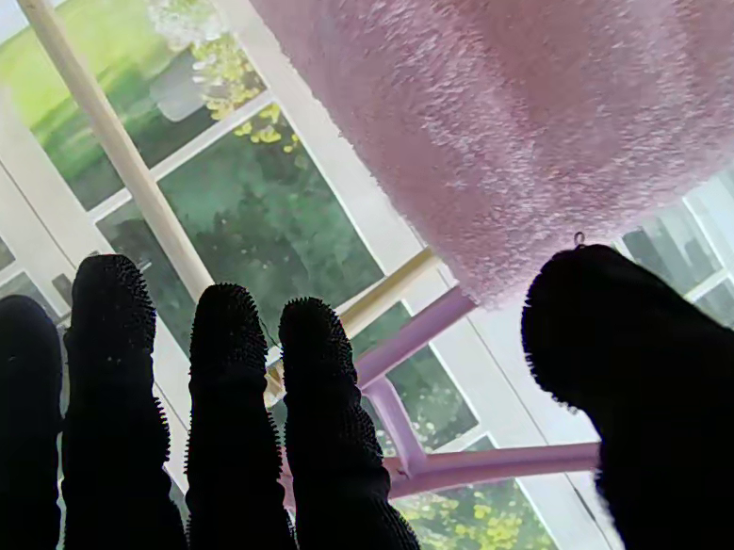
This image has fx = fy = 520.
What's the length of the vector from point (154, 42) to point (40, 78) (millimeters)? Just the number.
116
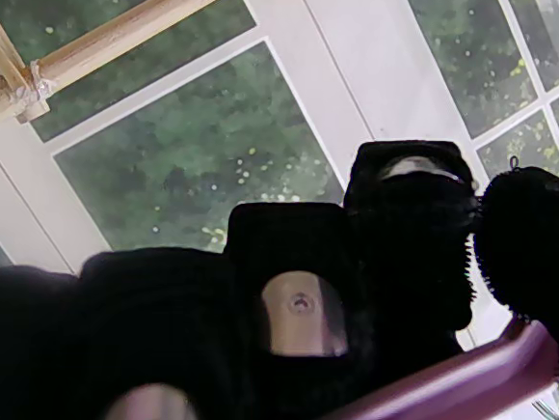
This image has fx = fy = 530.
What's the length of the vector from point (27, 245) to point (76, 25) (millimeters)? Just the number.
208
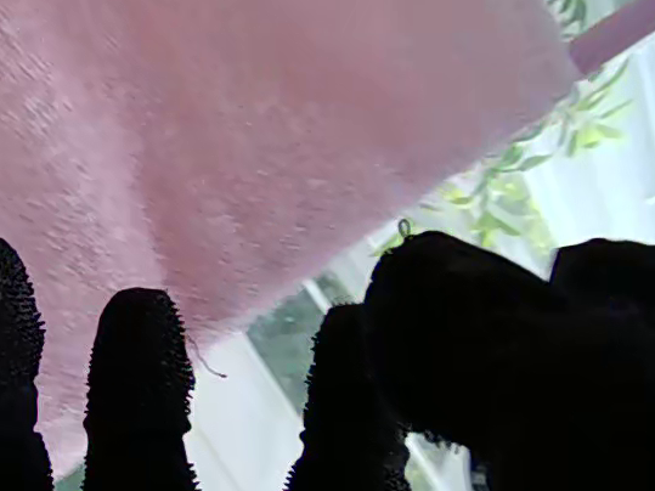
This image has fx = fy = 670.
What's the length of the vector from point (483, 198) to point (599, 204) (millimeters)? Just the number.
161
